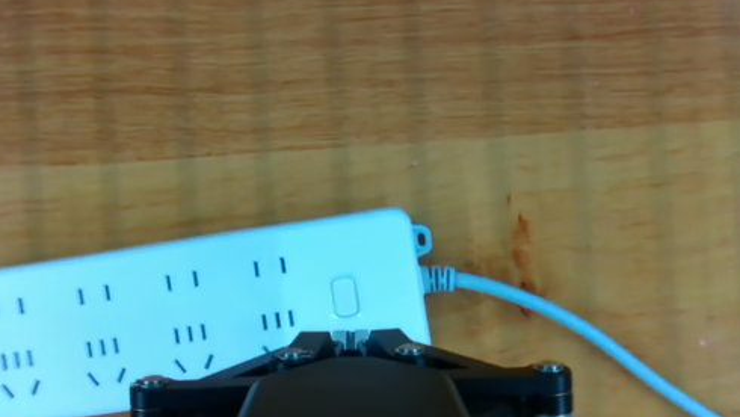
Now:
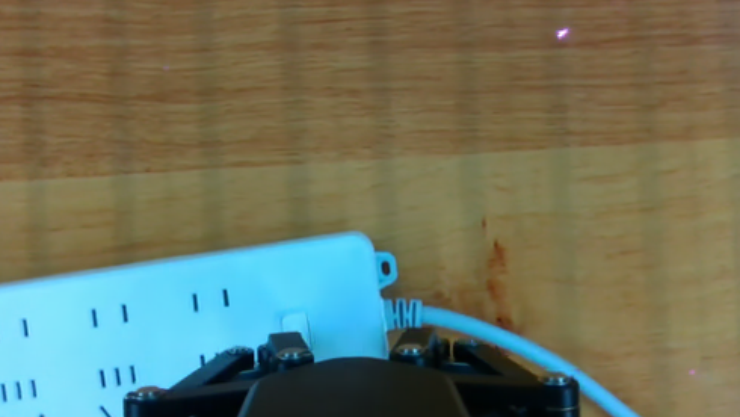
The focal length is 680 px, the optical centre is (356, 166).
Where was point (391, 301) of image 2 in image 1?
[428, 268]
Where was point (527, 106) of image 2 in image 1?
[547, 93]
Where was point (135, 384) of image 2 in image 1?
[204, 342]
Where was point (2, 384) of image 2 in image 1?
[88, 342]
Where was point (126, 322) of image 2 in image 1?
[196, 286]
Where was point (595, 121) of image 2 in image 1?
[609, 106]
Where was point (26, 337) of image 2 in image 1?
[108, 300]
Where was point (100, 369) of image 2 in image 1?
[174, 327]
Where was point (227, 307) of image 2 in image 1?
[284, 273]
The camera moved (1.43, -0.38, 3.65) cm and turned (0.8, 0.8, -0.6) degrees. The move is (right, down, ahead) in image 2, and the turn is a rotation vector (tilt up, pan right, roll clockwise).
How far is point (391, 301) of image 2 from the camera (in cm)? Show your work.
Match in image 1: (428, 268)
Lens distortion: small
Without the rotation = (428, 268) rotated by (-0.8, -0.8, 0.6) degrees = (417, 278)
Parallax in x = 417 - 391 = 26 px
Pixels from centre = 417 - 356 = 61 px
Depth = (focal length * move right - pixels from centre * move ahead) / parallax = (680 * 1.43 - 61 * 3.65) / 26 = (972.4 - 222.65) / 26 = 749.75 / 26 = 28.8 cm
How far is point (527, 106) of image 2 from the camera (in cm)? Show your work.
Match in image 1: (547, 93)
Lens distortion: small
Without the rotation = (547, 93) rotated by (-0.8, -0.8, 0.6) degrees = (537, 105)
Parallax in x = 537 - 527 = 10 px
Pixels from centre = 537 - 356 = 181 px
Depth = (focal length * move right - pixels from centre * move ahead) / parallax = (680 * 1.43 - 181 * 3.65) / 10 = (972.4 - 660.65) / 10 = 311.75 / 10 = 31.2 cm
